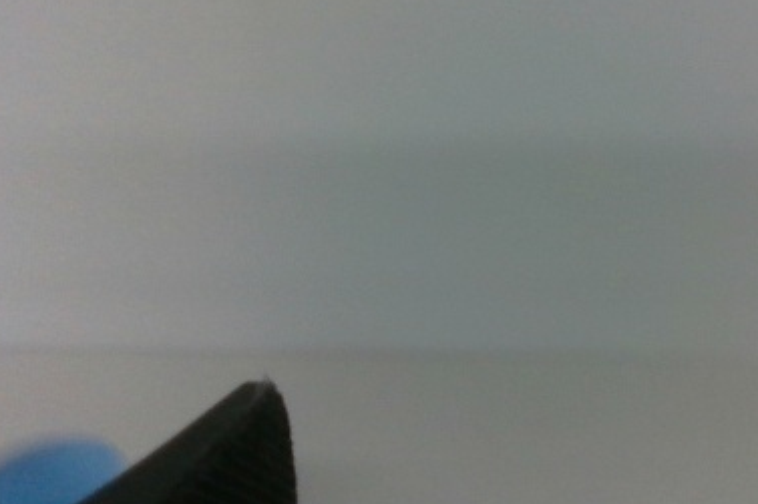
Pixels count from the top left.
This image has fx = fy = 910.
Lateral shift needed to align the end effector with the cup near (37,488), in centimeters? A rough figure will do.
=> Left by 25cm
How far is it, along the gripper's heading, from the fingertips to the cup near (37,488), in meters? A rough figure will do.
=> 0.28m
